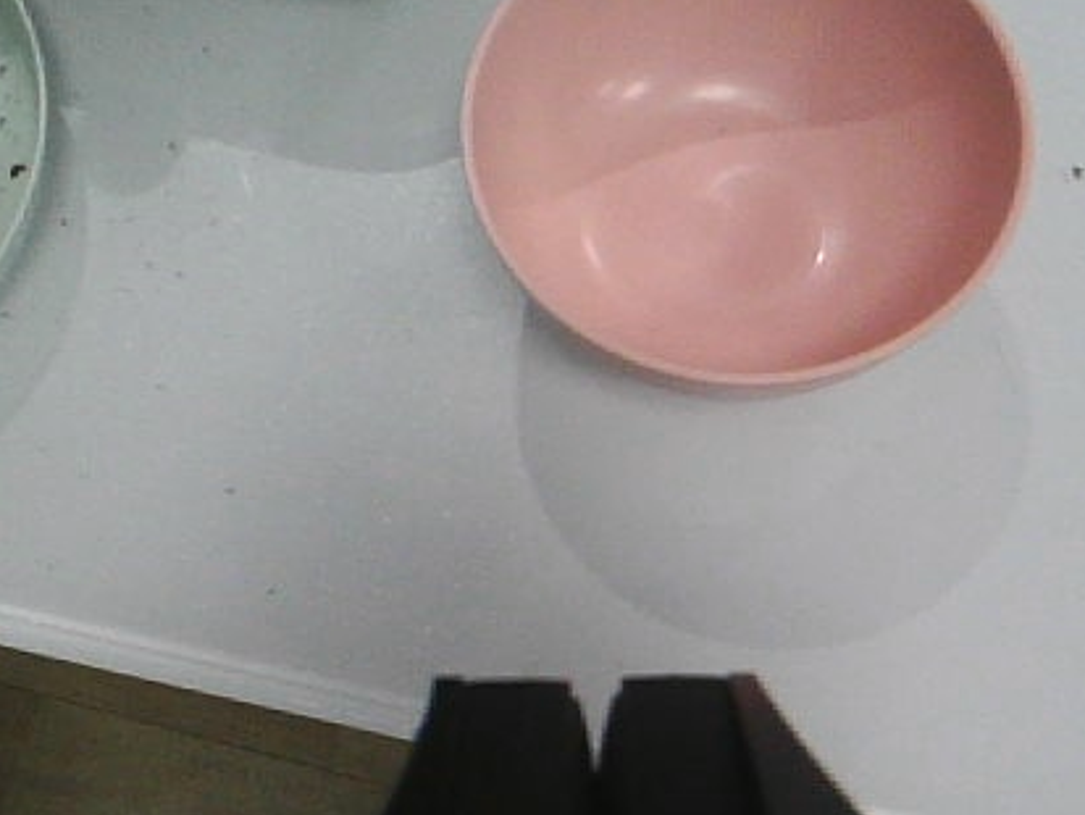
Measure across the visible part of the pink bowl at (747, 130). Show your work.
Real size ≈ 13.5 cm
Opposite edges: (463, 136), (1028, 136)
Size in pixels = 1028 - 463 = 565 px
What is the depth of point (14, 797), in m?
1.102
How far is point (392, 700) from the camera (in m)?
0.321
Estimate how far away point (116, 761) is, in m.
1.108
